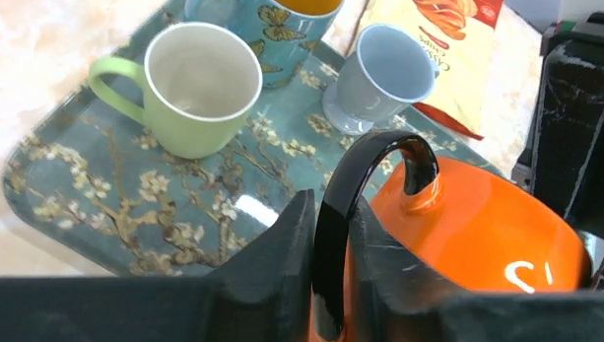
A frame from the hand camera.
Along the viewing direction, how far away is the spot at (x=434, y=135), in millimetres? 499 mm.
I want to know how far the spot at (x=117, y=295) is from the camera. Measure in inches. 1.4 in.
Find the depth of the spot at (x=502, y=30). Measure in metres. 0.634 m.
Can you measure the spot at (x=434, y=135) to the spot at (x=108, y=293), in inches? 19.6 in.
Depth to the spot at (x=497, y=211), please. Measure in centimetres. 13.6 cm.
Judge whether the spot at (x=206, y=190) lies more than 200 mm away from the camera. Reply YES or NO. YES.
